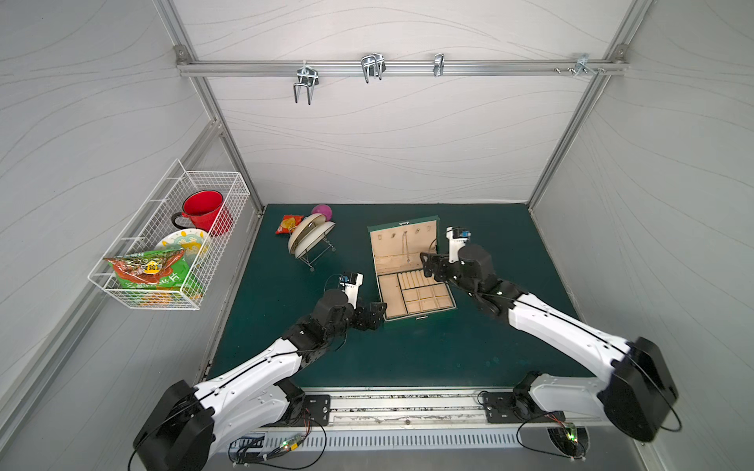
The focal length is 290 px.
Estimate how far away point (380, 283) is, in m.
0.940
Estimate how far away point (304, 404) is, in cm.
75.5
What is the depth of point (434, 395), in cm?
78.6
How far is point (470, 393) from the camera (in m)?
0.795
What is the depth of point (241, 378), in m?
0.484
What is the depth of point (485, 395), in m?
0.762
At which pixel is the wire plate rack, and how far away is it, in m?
(325, 244), 1.078 m
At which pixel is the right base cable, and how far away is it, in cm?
(477, 396), 75.9 cm
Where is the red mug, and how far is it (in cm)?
(206, 210), 66.4 cm
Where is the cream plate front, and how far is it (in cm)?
(323, 230), 91.6 cm
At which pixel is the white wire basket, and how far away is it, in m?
(205, 208), 0.681 m
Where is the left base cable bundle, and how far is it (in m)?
(249, 451), 0.698 m
